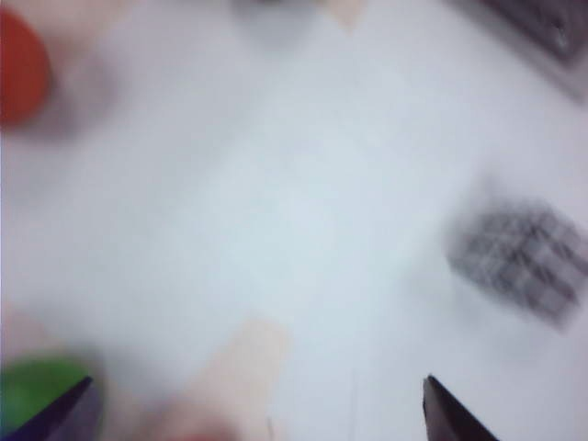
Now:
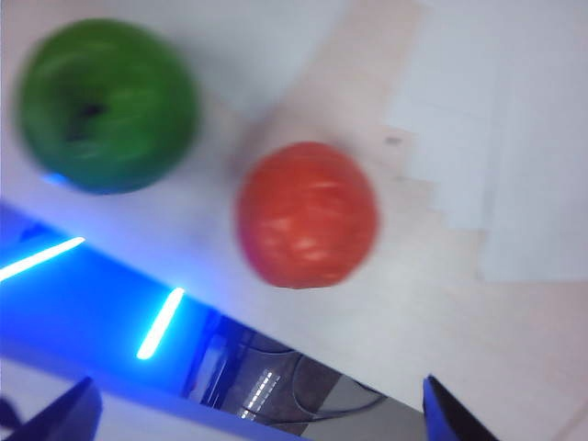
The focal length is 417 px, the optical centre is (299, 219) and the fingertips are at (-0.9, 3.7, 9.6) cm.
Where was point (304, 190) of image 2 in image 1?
out of view
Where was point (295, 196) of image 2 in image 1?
out of view
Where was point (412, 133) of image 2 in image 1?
[288, 418]
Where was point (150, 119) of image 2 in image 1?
out of view
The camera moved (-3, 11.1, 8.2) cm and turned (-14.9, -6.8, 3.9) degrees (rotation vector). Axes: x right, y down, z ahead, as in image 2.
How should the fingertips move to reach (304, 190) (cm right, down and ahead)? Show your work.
Same point in image 1: out of view, so can't triangulate
Depth by eye: about 19.2 cm
Right of the camera = (x - centre x) * depth / focal length = (304 - 299) * 19.2 / 417 = 0.2 cm
Down from the camera = (y - centre y) * depth / focal length = (190 - 219) * 19.2 / 417 = -1.3 cm
Offset = (right, down, depth) - fingertips = (0.2, -1.3, 19.2) - (-0.9, 3.7, 9.6) = (1.1, -5.0, 9.6) cm
Between the fingers? no
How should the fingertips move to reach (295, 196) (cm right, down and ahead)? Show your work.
Same point in image 1: out of view, so can't triangulate
Depth by eye: about 19.3 cm
Right of the camera = (x - centre x) * depth / focal length = (295 - 299) * 19.3 / 417 = -0.2 cm
Down from the camera = (y - centre y) * depth / focal length = (196 - 219) * 19.3 / 417 = -1.1 cm
Offset = (right, down, depth) - fingertips = (-0.2, -1.1, 19.3) - (-0.9, 3.7, 9.6) = (0.7, -4.8, 9.7) cm
Between the fingers? no
